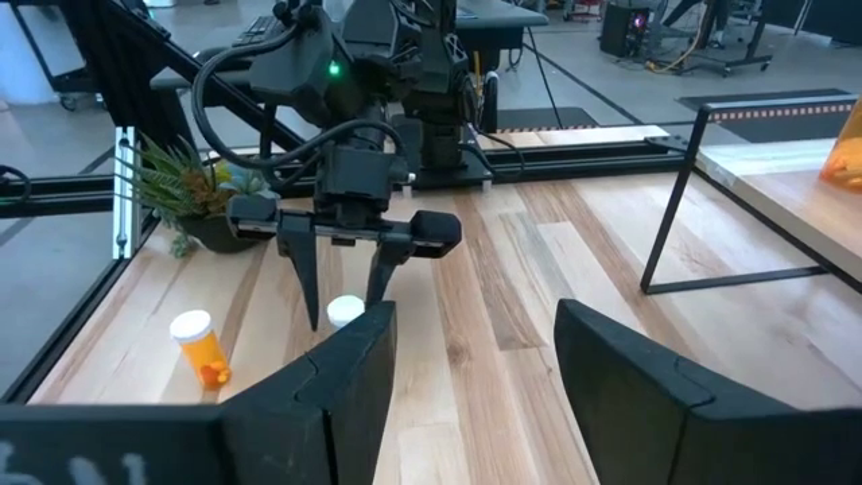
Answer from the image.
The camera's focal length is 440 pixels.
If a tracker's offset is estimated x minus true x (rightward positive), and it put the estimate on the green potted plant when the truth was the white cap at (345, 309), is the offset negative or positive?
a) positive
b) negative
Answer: b
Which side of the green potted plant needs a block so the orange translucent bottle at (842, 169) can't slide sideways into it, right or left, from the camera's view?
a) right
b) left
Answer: a
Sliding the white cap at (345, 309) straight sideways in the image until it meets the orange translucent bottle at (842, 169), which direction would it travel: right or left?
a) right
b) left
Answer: a
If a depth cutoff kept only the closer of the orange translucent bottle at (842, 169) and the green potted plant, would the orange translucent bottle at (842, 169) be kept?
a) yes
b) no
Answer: a
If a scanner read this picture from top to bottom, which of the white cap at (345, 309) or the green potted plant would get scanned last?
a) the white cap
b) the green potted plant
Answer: a
